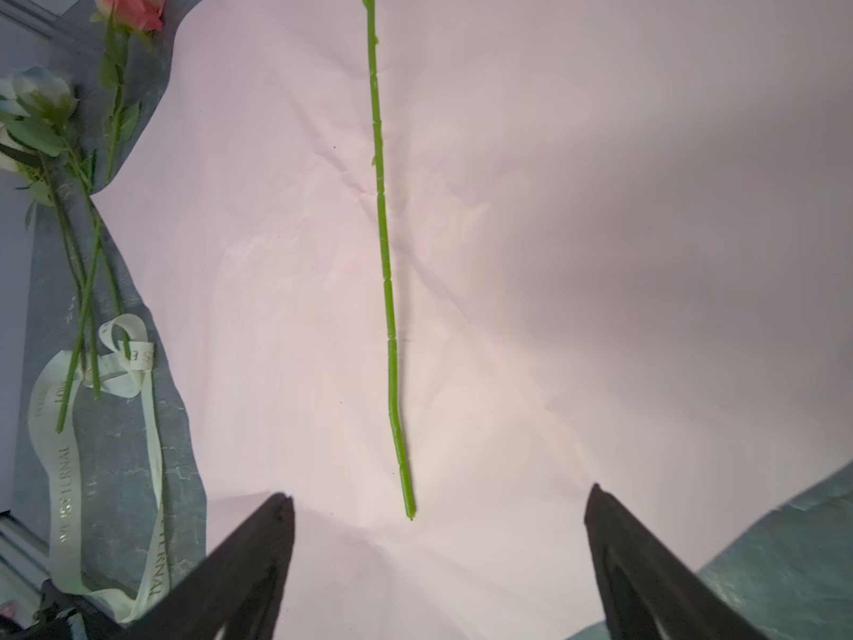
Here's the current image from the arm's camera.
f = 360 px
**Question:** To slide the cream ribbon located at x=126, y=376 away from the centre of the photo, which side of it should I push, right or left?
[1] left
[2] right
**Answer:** [2]

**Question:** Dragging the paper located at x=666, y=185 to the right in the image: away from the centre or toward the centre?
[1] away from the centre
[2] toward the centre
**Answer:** [1]

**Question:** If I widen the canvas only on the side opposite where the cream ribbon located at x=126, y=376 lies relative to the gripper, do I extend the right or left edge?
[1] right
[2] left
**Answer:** [1]

